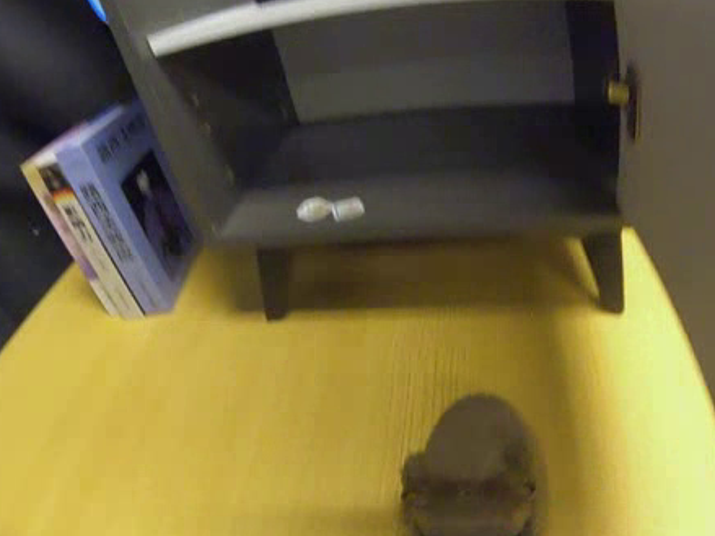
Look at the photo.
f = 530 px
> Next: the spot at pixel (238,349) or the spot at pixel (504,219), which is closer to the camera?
It's the spot at pixel (504,219).
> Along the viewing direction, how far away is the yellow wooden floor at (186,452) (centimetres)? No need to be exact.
That's 40 cm.
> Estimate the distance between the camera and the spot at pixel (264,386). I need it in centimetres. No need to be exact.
Somewhere near 45 cm.
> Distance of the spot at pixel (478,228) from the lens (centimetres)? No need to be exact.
I'd say 43 cm.
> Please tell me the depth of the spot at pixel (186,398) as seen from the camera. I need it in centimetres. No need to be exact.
I'd estimate 45 cm.
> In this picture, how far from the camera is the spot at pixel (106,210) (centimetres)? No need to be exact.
Looks like 49 cm.
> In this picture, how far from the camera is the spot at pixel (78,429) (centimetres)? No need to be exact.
Depth: 44 cm.
